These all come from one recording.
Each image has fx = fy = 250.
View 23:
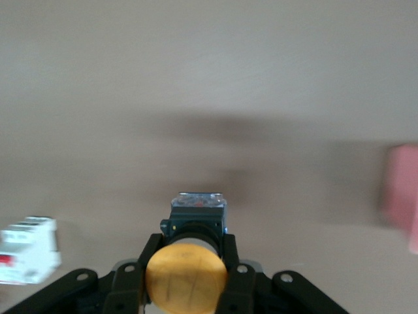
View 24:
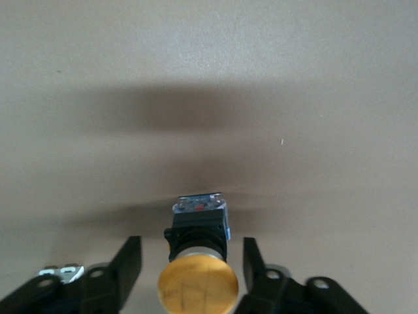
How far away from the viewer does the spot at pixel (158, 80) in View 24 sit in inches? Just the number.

6.4

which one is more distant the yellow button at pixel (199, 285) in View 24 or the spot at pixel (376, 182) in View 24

spot at pixel (376, 182) in View 24

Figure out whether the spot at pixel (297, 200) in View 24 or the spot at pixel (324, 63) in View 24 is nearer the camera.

spot at pixel (324, 63) in View 24

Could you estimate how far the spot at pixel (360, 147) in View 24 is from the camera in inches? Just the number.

7.0

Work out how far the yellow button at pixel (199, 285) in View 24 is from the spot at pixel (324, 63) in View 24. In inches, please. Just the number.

5.9

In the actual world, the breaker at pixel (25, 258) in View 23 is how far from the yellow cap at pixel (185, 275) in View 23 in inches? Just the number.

11.8

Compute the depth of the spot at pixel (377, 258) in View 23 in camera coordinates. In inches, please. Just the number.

13.2

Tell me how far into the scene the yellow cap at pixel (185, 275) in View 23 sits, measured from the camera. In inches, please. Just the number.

4.4

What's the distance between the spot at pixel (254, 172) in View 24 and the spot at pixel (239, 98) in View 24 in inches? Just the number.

2.1

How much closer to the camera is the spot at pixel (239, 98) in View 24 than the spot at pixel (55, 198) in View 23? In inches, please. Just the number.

7.0

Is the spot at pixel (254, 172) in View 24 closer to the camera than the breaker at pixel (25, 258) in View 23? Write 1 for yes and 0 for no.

1

